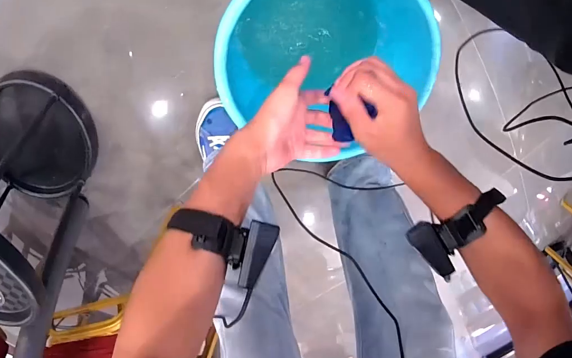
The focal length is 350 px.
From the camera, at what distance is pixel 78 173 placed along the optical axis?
73.9 cm

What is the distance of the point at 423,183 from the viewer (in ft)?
1.168

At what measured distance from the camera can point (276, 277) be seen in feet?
1.990

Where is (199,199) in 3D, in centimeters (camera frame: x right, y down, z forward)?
(-8.4, 1.9, 32.6)

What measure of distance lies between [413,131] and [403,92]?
4.3 centimetres

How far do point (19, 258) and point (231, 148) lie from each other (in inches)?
15.09

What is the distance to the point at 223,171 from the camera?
0.336m

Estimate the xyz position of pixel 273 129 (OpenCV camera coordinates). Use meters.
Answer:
(-0.013, -0.053, 0.365)

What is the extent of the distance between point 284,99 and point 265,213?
1.325 feet

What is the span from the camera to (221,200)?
12.92 inches

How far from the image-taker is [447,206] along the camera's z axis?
1.148ft

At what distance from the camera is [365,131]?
1.142ft

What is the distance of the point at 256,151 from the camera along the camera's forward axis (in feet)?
1.176

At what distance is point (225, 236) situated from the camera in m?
0.317

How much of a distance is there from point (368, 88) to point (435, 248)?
19.2 cm

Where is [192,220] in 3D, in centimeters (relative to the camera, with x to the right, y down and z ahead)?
(-8.8, 3.8, 31.5)
